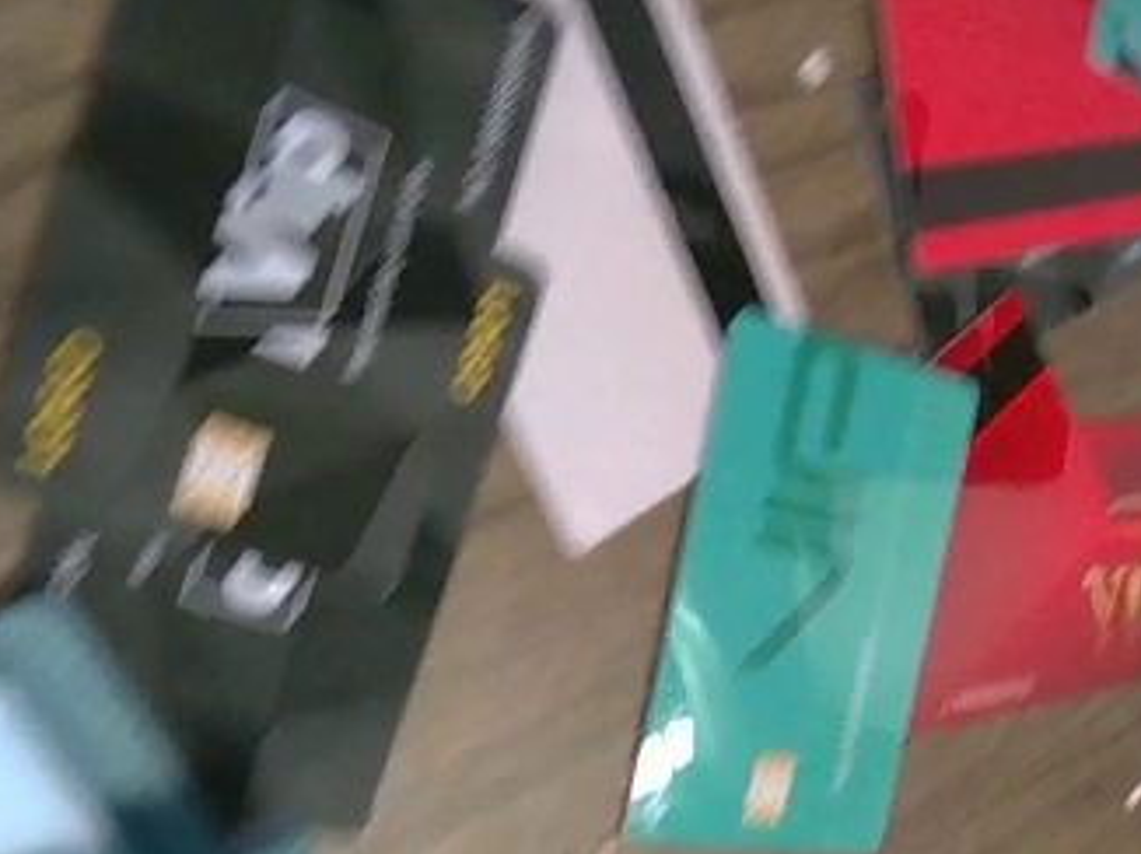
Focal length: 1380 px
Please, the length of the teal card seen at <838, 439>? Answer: I'd say 3.4 in.
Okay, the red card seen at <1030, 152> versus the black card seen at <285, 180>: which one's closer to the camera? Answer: The closer one is the black card.
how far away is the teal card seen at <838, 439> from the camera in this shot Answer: It's roughly 9.0 in from the lens.
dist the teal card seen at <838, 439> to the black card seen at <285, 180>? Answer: 3.8 in or so.
